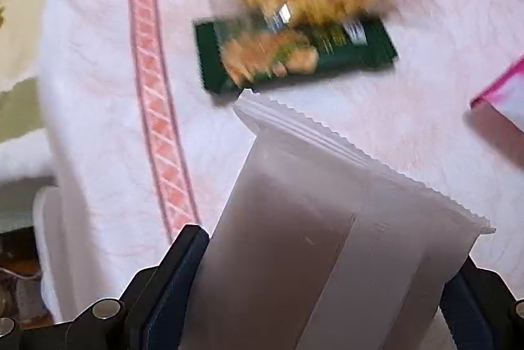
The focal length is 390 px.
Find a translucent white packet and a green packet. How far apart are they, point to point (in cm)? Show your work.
Translucent white packet: at (331, 255), depth ~ 9.4 cm
Green packet: at (243, 52), depth ~ 18.7 cm
Offset in the image plane ~ 8.1 cm
Depth offset = 18.7 - 9.4 = 9.3 cm
Distance = sqrt(offset in the image plane**2 + depth offset**2) = sqrt(8.1**2 + 9.3**2) = 12.3 cm
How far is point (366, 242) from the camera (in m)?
0.094
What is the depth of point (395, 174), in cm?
10.0
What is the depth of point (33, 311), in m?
0.683
